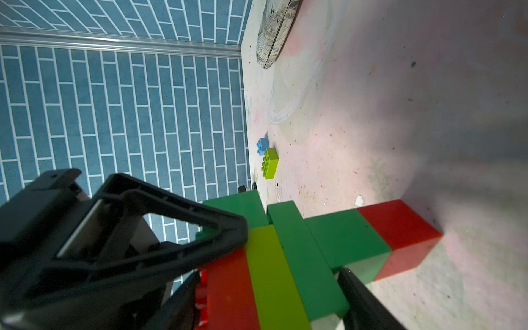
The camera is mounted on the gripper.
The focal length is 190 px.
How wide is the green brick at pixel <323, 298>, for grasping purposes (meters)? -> 0.018 meters.
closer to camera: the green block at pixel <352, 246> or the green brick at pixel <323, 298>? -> The green brick.
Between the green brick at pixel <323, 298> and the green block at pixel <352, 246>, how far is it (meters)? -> 0.034 meters.
